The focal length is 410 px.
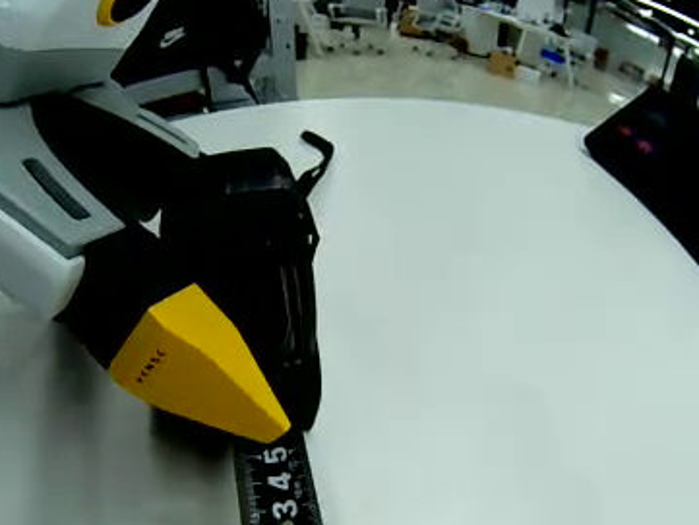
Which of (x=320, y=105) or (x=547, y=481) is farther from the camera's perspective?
(x=320, y=105)

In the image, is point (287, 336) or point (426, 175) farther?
point (426, 175)

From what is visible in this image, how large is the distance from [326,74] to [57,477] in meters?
3.080

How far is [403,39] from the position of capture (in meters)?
3.902

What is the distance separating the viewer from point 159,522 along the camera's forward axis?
11.3cm

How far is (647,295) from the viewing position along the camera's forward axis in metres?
0.229

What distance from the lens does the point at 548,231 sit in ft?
0.863

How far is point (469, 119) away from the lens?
1.369 feet

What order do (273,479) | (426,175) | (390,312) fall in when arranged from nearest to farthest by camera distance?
(273,479) < (390,312) < (426,175)

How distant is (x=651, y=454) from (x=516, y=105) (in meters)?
3.013

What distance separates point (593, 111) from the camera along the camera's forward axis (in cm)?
304.8

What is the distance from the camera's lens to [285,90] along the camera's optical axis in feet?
2.649

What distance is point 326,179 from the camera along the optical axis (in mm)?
285

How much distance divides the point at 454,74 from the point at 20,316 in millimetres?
3497

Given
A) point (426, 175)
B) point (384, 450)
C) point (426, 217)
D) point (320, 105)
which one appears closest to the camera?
point (384, 450)

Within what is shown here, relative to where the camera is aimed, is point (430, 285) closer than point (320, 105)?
Yes

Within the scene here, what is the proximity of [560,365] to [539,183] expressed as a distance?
192 mm

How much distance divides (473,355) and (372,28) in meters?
4.481

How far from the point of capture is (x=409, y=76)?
9.483ft

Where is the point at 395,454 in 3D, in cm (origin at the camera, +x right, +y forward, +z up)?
(1.9, 14.0, -7.0)

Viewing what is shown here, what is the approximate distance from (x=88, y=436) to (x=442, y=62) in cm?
392.6

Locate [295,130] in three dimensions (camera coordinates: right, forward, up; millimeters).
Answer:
(-46, 363, 123)

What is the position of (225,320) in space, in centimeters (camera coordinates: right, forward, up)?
(-3.5, 11.3, -1.6)
